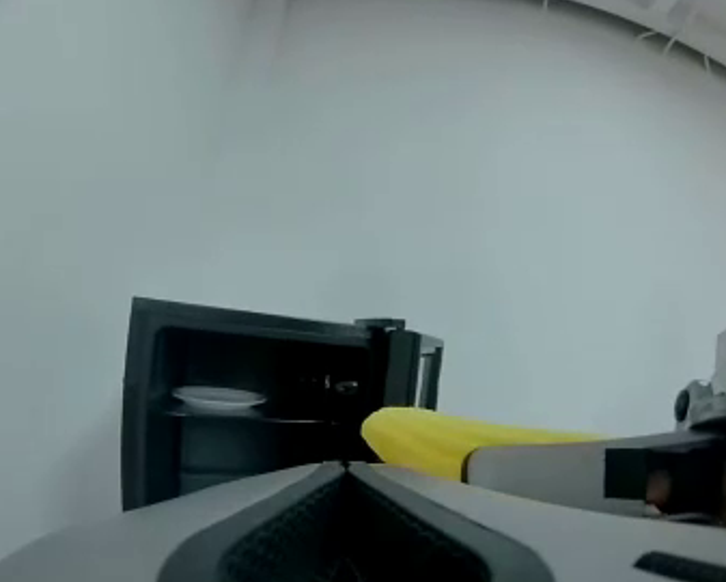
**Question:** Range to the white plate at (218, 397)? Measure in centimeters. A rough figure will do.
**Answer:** 56 cm

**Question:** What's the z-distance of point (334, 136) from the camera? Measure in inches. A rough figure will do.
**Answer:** 47 in

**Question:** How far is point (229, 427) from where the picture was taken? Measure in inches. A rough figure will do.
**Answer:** 26 in

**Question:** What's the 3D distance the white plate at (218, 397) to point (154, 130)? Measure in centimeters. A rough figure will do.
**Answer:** 82 cm

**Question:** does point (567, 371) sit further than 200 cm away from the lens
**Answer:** no

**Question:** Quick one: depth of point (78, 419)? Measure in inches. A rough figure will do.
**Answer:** 24 in

